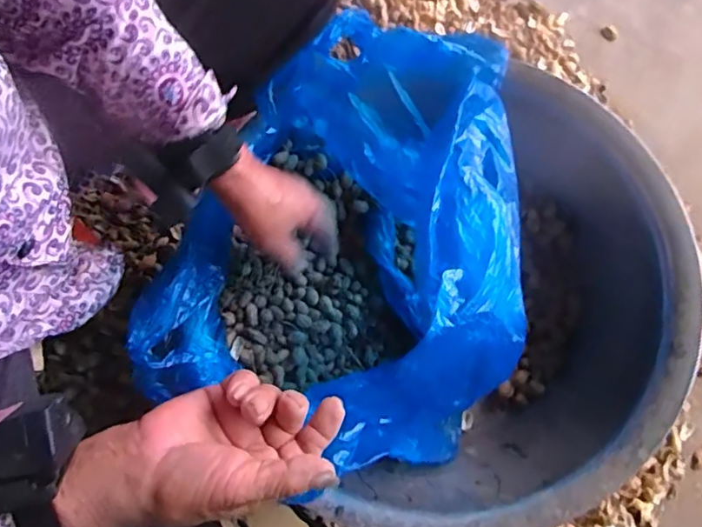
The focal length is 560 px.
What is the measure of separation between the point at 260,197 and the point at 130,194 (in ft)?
1.050

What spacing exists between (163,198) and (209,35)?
0.465 feet

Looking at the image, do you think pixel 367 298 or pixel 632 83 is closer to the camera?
pixel 367 298

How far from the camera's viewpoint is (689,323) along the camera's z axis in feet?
1.609

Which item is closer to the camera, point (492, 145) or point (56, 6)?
point (56, 6)

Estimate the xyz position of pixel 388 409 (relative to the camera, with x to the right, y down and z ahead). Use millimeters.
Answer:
(28, 112, 441)

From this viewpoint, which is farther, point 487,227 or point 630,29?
point 630,29

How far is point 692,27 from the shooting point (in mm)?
900

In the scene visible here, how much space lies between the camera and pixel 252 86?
487 millimetres

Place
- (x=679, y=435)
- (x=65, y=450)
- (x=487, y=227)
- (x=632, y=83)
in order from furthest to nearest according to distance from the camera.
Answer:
(x=632, y=83) → (x=679, y=435) → (x=487, y=227) → (x=65, y=450)

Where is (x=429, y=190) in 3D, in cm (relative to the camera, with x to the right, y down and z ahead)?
(7.2, -6.8, 53.4)

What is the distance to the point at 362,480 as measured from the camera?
1.727ft

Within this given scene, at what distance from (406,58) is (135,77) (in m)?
0.243

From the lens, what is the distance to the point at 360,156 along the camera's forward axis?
0.547 meters

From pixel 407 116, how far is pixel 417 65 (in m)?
0.045

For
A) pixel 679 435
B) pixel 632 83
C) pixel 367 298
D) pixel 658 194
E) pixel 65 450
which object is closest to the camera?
pixel 65 450

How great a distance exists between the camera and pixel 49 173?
0.359 m

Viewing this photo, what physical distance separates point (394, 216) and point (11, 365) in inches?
14.57

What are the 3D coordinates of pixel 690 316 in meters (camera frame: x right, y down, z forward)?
(0.277, 0.043, 0.490)

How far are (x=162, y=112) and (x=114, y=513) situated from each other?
0.255m

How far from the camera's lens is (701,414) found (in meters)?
0.762

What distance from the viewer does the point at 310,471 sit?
11.97 inches

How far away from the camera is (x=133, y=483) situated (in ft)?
0.941
